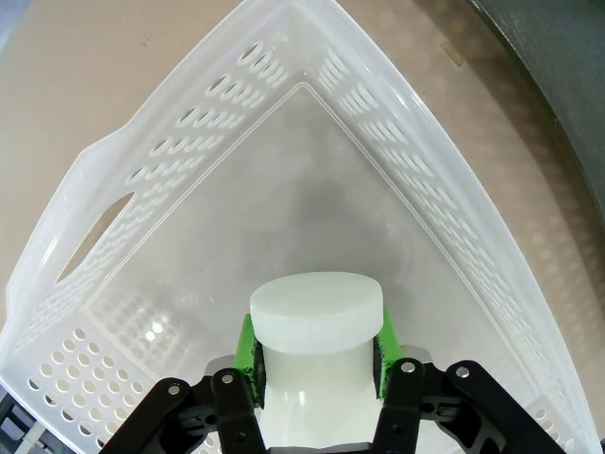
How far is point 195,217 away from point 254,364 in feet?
0.254

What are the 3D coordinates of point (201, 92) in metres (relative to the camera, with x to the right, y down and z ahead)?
(-0.024, -0.033, 0.080)

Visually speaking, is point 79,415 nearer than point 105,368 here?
Yes

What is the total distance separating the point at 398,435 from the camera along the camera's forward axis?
7.6 centimetres

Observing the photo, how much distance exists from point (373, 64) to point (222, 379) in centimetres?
9.8

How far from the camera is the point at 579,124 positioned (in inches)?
5.34

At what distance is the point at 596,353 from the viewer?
7.16 inches

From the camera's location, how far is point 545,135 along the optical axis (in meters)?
0.140

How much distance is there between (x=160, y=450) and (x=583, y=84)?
0.759 feet

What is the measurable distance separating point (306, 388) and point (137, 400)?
0.120 metres

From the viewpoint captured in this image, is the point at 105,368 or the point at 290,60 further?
the point at 105,368

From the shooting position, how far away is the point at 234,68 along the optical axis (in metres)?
0.083

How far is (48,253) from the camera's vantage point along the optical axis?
0.085 metres

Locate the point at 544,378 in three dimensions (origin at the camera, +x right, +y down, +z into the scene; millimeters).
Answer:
(147, 91, 167)

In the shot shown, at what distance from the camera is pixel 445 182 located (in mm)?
91

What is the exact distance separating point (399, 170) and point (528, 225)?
0.077m

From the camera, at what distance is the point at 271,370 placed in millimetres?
123

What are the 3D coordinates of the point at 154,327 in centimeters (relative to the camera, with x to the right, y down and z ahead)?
(-8.3, 5.6, 18.2)

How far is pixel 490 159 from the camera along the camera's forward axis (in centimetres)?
14.6

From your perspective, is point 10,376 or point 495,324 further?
point 495,324

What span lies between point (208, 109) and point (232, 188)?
62 millimetres

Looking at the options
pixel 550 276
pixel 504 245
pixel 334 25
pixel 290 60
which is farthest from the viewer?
pixel 550 276

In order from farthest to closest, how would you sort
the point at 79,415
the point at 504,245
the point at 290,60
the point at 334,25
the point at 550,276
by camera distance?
1. the point at 550,276
2. the point at 79,415
3. the point at 290,60
4. the point at 504,245
5. the point at 334,25
